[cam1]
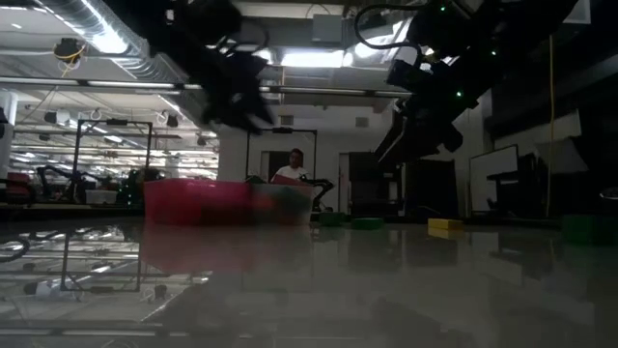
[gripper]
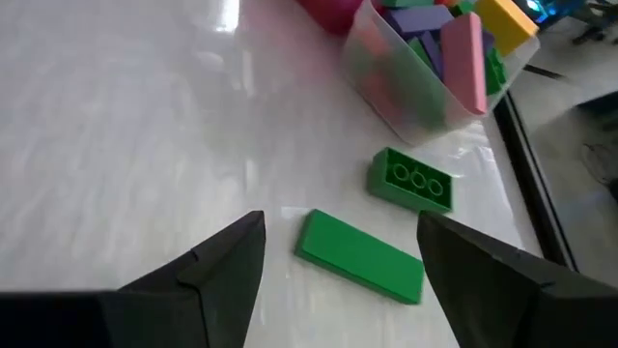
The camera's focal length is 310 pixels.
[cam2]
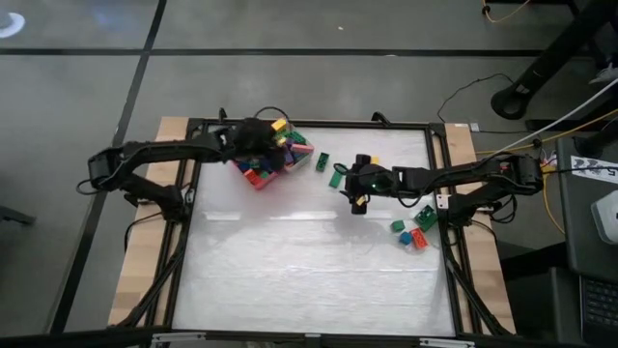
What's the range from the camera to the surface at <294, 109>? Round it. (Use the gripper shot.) 25 centimeters
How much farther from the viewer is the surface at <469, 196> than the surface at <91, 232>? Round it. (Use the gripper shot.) 12 centimeters
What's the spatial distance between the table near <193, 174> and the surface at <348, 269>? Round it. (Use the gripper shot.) 12 centimeters
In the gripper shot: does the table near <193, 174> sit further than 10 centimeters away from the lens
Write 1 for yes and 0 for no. 1
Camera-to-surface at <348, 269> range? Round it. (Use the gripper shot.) 20 centimeters
